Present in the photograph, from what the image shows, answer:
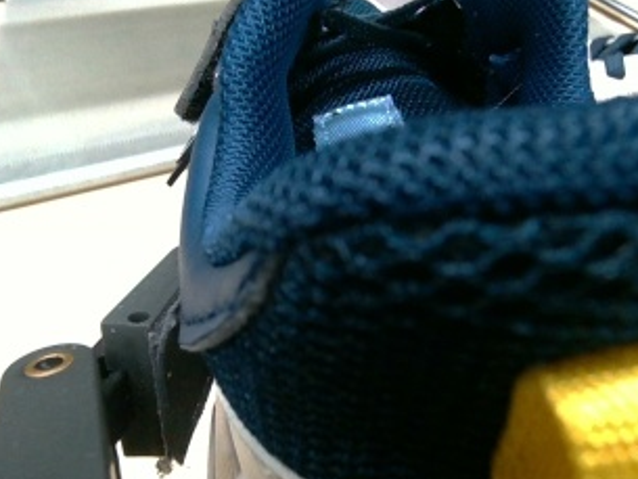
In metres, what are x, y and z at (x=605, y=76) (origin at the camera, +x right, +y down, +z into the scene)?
(0.115, -0.065, 0.174)

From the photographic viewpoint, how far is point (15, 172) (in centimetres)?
22.6

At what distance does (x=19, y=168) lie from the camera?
0.229 m

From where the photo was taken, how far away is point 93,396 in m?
0.067

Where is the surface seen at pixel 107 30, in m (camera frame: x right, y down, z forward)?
(-0.149, -0.148, 0.329)

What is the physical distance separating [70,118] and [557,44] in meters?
0.261

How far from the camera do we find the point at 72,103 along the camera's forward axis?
0.268m

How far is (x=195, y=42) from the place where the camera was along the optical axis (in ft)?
1.038

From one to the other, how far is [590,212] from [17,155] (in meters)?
0.270

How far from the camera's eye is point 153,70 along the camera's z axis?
292 millimetres

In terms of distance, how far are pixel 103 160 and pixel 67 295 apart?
0.078m

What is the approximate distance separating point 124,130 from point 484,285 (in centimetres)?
25.0

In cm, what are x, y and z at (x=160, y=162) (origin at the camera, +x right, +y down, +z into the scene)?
(-7.8, -3.8, 22.8)

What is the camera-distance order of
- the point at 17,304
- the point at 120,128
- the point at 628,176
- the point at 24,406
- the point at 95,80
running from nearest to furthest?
the point at 628,176 < the point at 24,406 < the point at 17,304 < the point at 120,128 < the point at 95,80

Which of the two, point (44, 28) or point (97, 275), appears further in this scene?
point (44, 28)

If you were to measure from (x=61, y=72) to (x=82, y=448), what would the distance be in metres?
0.298

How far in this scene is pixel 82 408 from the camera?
0.064 metres

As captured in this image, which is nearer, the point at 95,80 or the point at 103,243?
the point at 103,243

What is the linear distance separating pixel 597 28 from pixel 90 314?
40.3 cm

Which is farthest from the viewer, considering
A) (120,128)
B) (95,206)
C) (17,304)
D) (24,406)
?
(120,128)

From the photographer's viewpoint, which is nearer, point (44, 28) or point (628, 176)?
point (628, 176)

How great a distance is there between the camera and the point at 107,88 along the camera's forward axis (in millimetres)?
278

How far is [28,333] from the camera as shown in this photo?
0.174m
